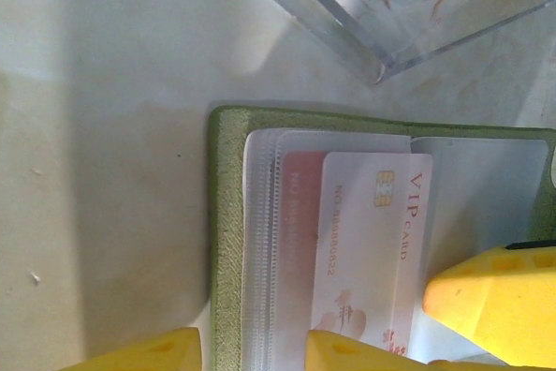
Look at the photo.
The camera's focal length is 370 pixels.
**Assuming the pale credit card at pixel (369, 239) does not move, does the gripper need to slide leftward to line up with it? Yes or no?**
No.

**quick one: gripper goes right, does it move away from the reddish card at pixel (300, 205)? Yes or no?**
No.

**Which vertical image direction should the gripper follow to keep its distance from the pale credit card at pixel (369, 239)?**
Down.

